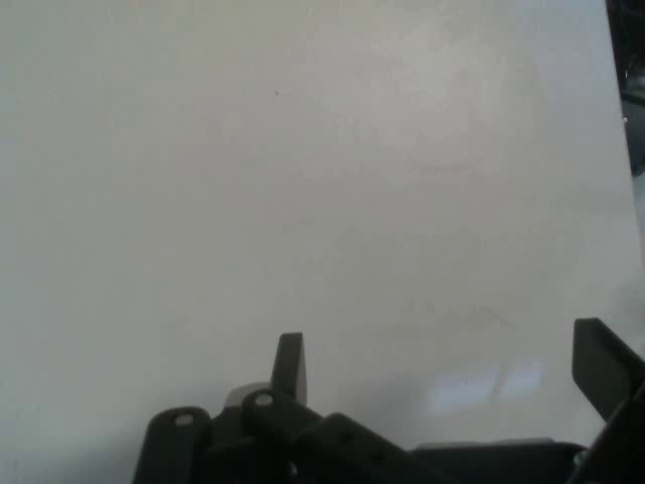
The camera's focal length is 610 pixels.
For this image, determine the depth of the spot at 407,138. Use centimetres. A rough figure will do. Answer in JSON.
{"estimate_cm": 31}
I want to know how far the spot at 551,211 is from the camera. Use centimetres. A rough figure will do. Answer in JSON.
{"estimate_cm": 32}
How far into the scene is the spot at 162,316, counting from the camera, in centimetres? A rough figure will do. Answer in JSON.
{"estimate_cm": 29}
How far away does the spot at 194,366 sit from the point where this was shot, in centimetres? A rough figure will do. Answer in JSON.
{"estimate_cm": 29}
Find the distance between the spot at 182,305 and the camera. Use centimetres. A rough figure will do. Answer in JSON.
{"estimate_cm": 29}
How far away from the viewer does the spot at 531,201 sit, in centimetres? A rough figure will do. Answer in JSON.
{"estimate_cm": 32}
